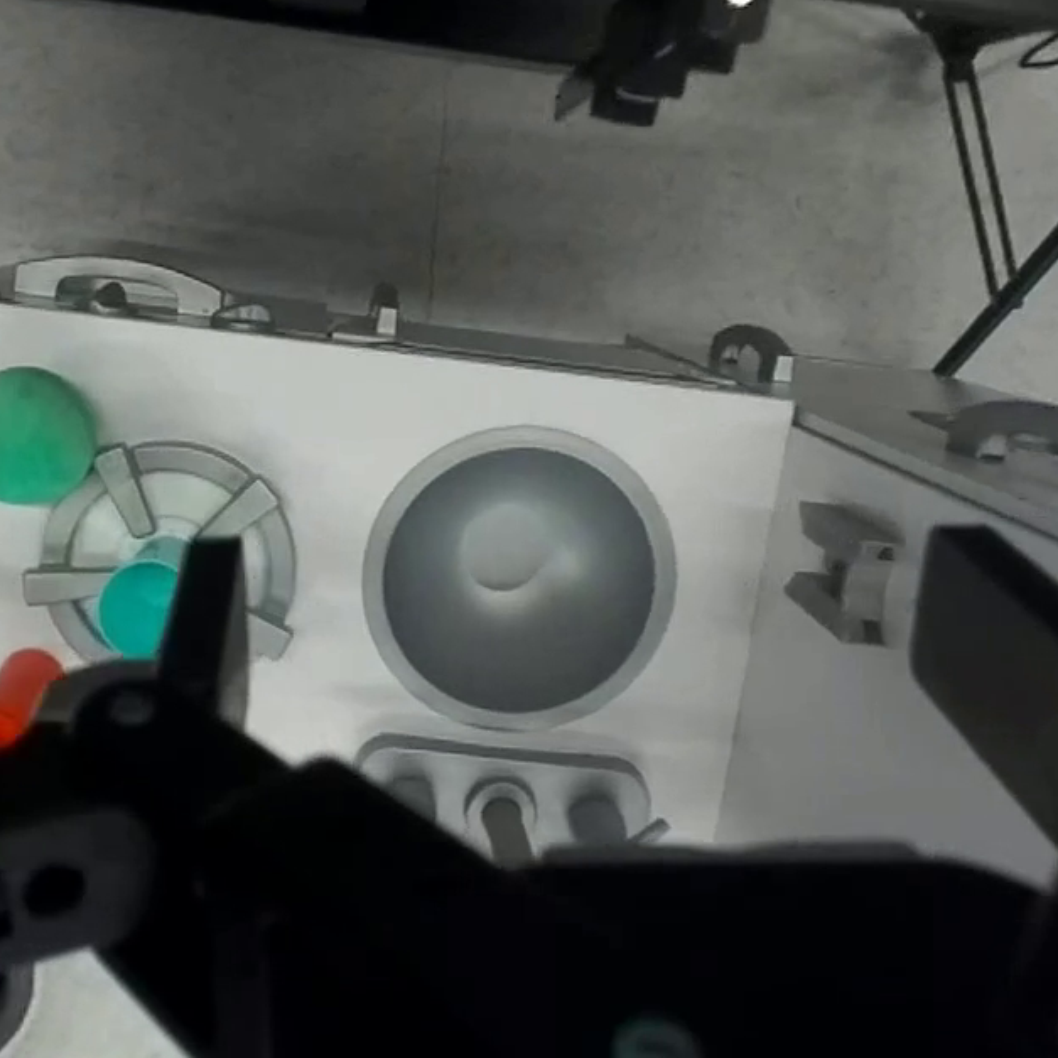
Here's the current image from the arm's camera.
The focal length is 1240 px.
Q: In the wrist camera image, does the cup need to be moved right or left to be at the sink at [515, 626]? Return JSON.
A: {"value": "right"}
Q: Quick check: is the sink at [515, 626] less than 7 centimetres wide? Return JSON.
A: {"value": false}
